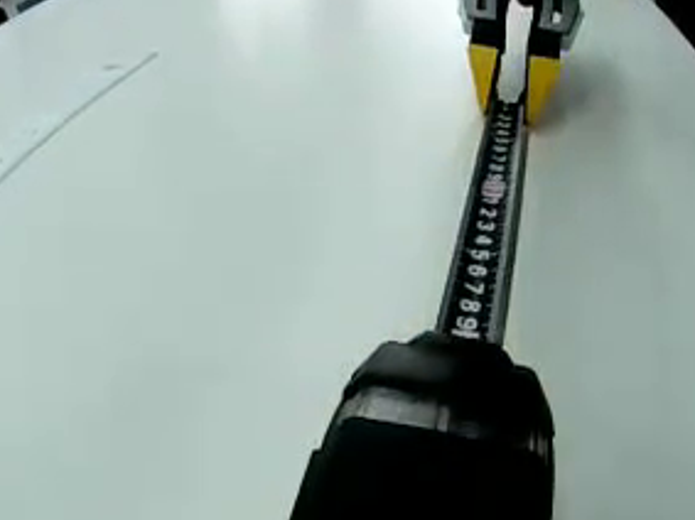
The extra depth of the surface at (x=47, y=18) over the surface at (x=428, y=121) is 15.7 inches.
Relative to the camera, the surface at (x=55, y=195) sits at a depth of 11.9 inches.
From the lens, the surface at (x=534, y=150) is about 12.3 inches away.
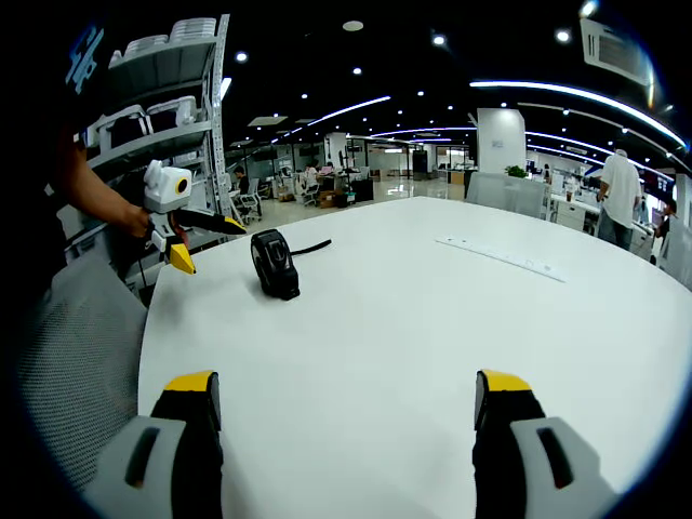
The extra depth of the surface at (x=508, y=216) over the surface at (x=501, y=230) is 6.3 inches.
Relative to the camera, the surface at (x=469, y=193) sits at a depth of 45.8 inches.
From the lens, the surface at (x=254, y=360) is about 8.1 inches away.
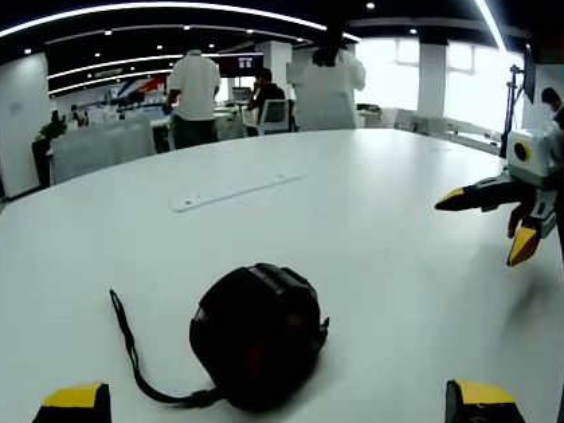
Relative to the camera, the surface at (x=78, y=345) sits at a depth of 7.6 inches.
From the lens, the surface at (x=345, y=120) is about 72.5 inches away.
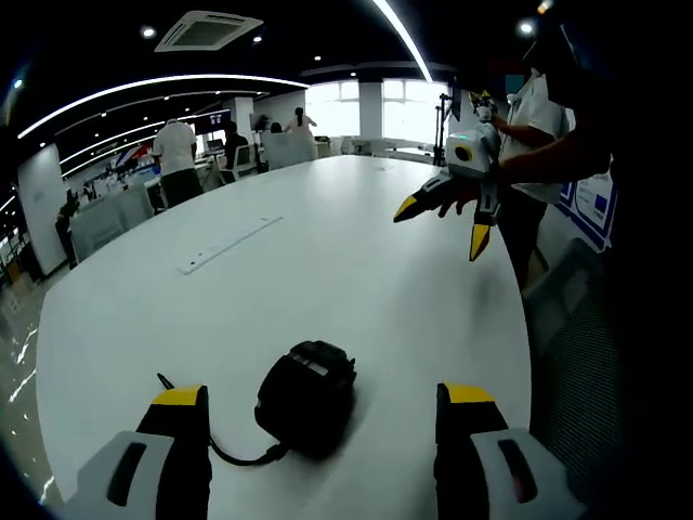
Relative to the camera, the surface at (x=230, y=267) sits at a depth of 15.5 inches.
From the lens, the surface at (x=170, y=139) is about 84.8 inches away.
